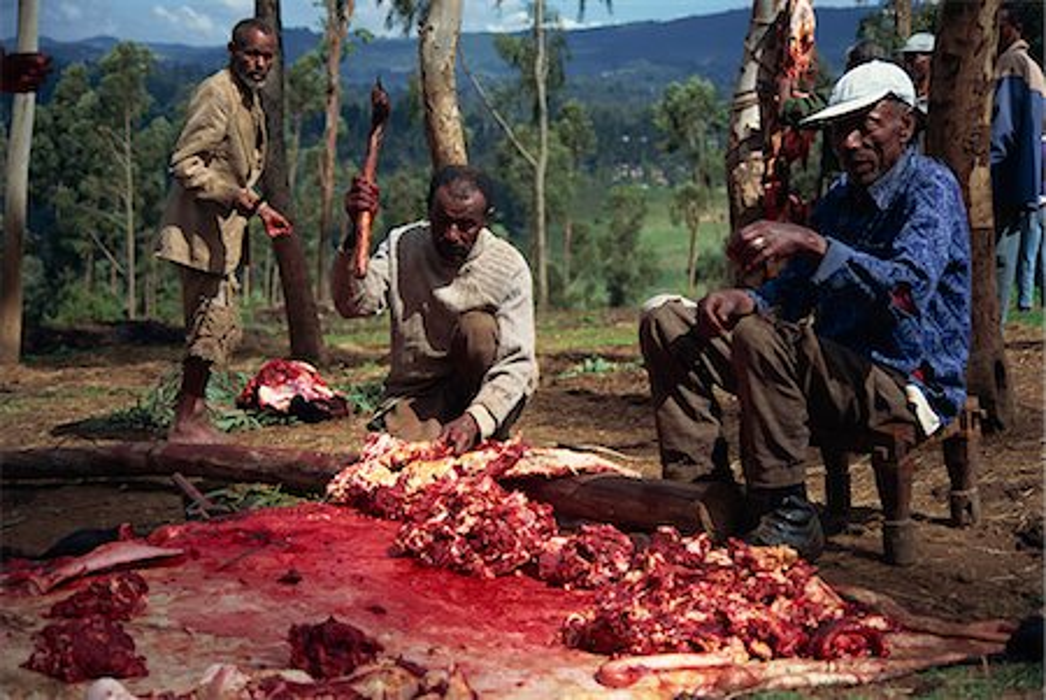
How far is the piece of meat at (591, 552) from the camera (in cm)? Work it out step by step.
Edges: (539, 578), (629, 535)
Physical size ≈ 33.8 cm
Size in the image = sqrt((629 - 539)^2 + (578 - 535)^2) = 100 px
Focal length ≈ 1480 px
Depth = focal length * physical size / size in the image = 1480 * 33.8 / 100 = 500.2 cm
